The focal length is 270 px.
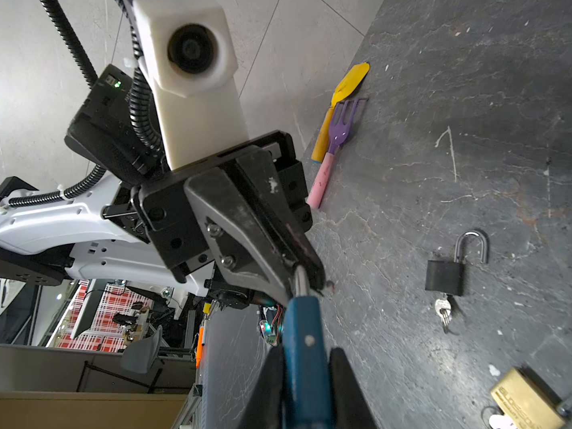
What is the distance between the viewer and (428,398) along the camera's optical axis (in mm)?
240

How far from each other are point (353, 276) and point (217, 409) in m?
0.507

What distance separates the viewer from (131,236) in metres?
0.289

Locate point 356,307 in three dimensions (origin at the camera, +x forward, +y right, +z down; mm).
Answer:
(351, 94, 115)

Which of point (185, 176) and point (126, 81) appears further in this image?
point (126, 81)

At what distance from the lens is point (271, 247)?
11.8 cm

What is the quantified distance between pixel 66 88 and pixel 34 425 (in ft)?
7.816

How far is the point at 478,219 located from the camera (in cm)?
24.0

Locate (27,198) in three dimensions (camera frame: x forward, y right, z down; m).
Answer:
(0.325, -0.287, -0.018)

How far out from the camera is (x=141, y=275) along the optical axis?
42.7cm

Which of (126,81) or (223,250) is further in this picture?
(126,81)

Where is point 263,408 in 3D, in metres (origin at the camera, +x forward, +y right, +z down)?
(0.068, -0.005, 0.044)

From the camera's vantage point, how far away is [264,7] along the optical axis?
22.24 inches

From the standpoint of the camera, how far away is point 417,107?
35.1 cm

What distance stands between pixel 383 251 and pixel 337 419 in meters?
0.290

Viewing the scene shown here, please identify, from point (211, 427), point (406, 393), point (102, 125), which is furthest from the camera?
point (211, 427)

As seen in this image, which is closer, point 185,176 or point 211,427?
point 185,176

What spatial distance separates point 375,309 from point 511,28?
12.77 inches

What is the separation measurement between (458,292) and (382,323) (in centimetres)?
10.1

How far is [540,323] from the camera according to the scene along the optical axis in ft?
0.600

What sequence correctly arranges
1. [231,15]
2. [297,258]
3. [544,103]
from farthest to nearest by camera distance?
[231,15]
[544,103]
[297,258]

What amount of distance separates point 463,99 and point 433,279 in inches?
7.73

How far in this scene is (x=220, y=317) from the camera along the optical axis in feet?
2.734
